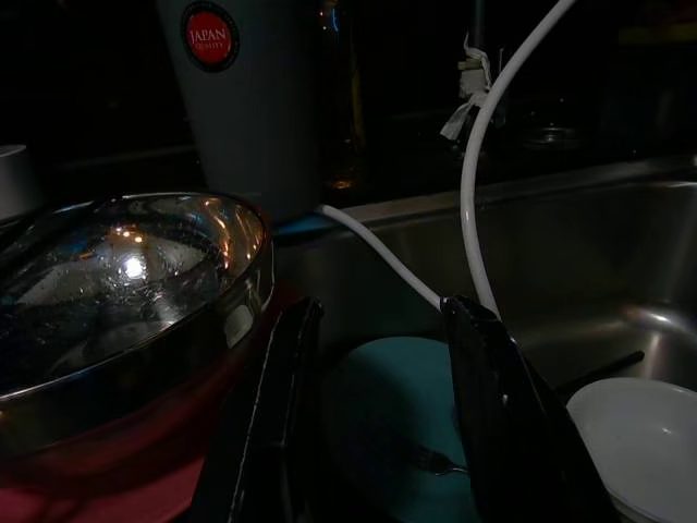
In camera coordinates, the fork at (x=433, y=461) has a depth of 15.6 inches.
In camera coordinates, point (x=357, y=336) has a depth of 19.0 inches.
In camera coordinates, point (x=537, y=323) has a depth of 20.5 inches.
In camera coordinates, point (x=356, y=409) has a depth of 17.0 inches.
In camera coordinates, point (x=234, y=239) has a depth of 8.6 inches.
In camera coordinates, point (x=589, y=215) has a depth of 18.8 inches.
